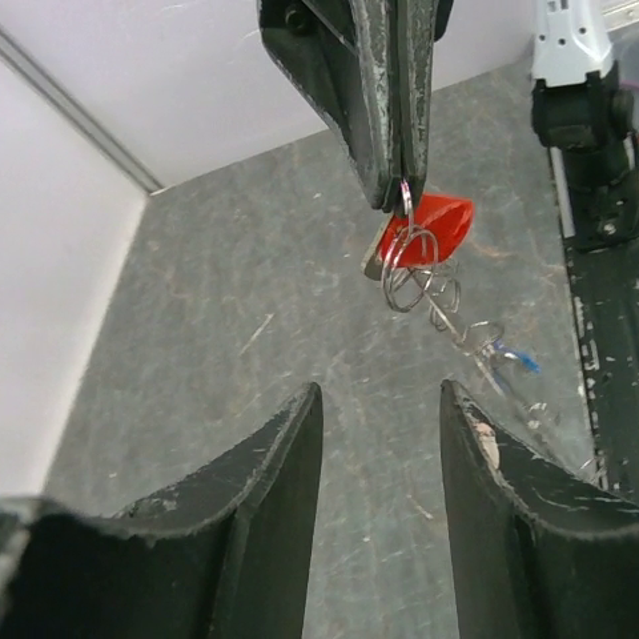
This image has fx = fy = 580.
Is the separation between the blue key at (x=518, y=356) and the tool tip below 100 centimeters? Answer: Yes.
From fingertips to the red key at (x=433, y=224), what's the distance (cm)? Answer: 4.6
